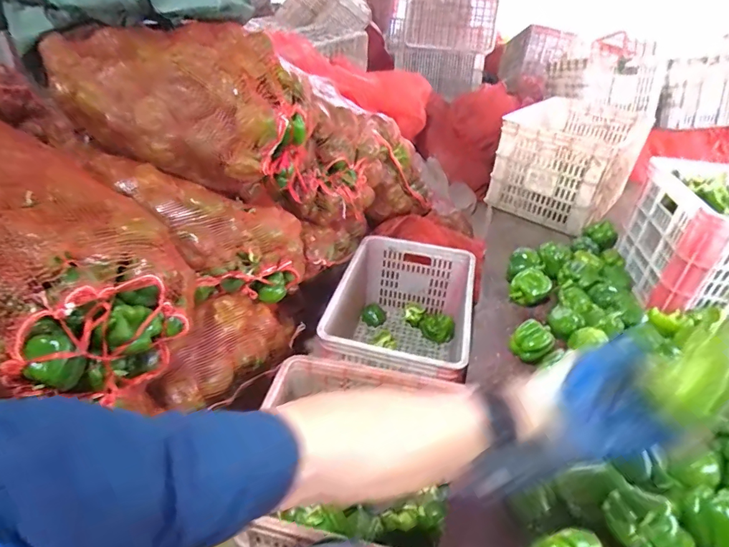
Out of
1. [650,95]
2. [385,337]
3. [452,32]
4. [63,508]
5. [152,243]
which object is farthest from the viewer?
[452,32]

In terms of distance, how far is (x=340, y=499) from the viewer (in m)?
0.379

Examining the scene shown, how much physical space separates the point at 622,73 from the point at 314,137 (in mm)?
1365

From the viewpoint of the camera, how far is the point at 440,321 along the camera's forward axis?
1360 millimetres

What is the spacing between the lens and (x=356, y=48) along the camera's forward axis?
2062mm

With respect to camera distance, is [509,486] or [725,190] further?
[725,190]

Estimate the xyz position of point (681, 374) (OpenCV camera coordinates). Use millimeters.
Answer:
(276, 88, 381)

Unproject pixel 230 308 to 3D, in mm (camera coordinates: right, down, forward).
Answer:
(-284, 74, 928)

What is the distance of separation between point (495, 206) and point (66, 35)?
1249 mm

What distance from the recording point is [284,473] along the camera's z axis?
33.4 centimetres

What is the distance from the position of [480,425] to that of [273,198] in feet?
2.697

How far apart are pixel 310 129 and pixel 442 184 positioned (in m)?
1.201

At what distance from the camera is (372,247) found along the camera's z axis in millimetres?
1386

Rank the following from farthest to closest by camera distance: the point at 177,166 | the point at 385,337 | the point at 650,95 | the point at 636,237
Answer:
1. the point at 650,95
2. the point at 385,337
3. the point at 636,237
4. the point at 177,166

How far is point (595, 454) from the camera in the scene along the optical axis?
1.285ft

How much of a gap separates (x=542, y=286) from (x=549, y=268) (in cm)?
9.5

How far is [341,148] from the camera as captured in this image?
3.627 ft

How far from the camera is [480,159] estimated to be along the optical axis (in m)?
2.150

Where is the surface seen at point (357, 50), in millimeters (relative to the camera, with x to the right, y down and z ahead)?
(-31, -1049, 2069)

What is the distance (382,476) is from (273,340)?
0.719 metres

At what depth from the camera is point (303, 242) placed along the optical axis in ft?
3.774

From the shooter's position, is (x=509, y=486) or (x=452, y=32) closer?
(x=509, y=486)

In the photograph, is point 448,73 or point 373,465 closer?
point 373,465
